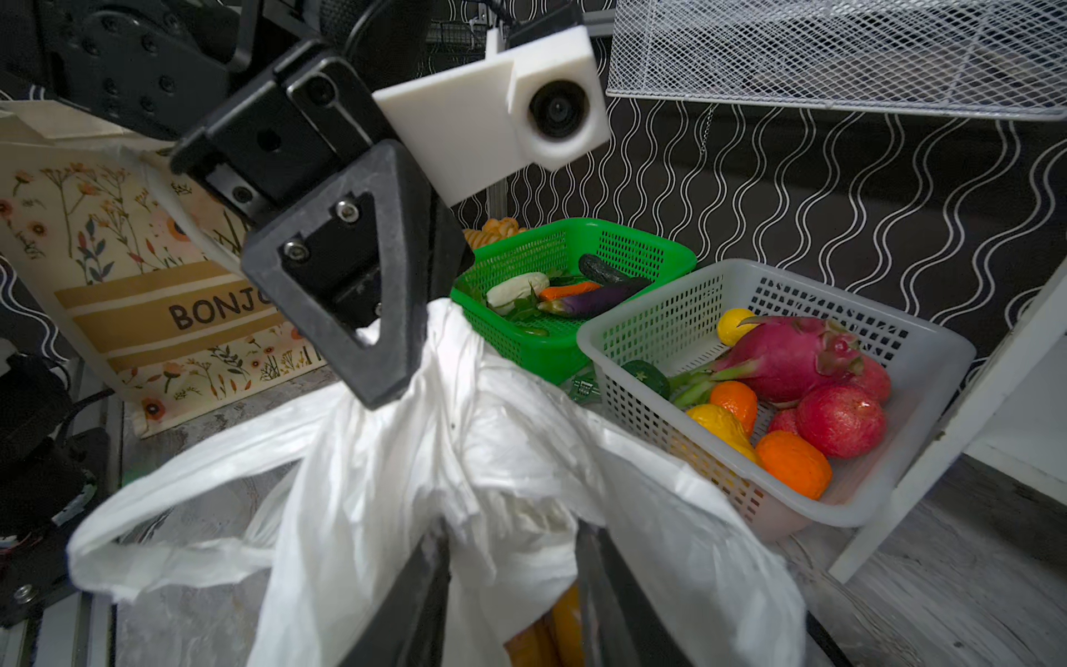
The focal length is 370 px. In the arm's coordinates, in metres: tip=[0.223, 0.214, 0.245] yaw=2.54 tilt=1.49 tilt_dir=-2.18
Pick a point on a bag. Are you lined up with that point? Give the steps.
Bag: pixel (483, 452)
Going straight down, the gripper lands at: (510, 536)
Error right in the picture: about -0.006 m
Error up in the picture: about 0.008 m
Picture right, in the arm's axes = (cos(yaw), sin(yaw)) = (cos(2.54), sin(2.54)) = (-0.824, 0.566)
Picture up, in the arm's axes = (-sin(yaw), cos(yaw)) = (-0.566, -0.824)
Move = error right * picture right + error up * picture up = -0.006 * (-0.824, 0.566) + 0.008 * (-0.566, -0.824) = (0.000, -0.010) m
Goal = tip + move = (0.223, 0.214) + (0.000, -0.010) = (0.223, 0.204) m
Length of the move = sqrt(0.000^2 + (-0.010)^2) = 0.010 m
Lined up (within 0.02 m)? 0.010 < 0.02, so yes
